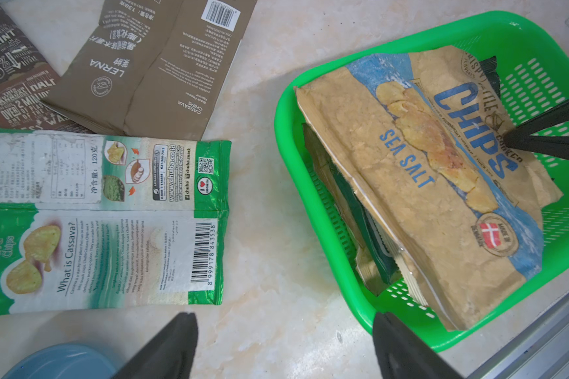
* **hand lateral shift for the green basket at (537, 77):** right 331 mm
* **the green basket distance along gripper axis:** 251 mm
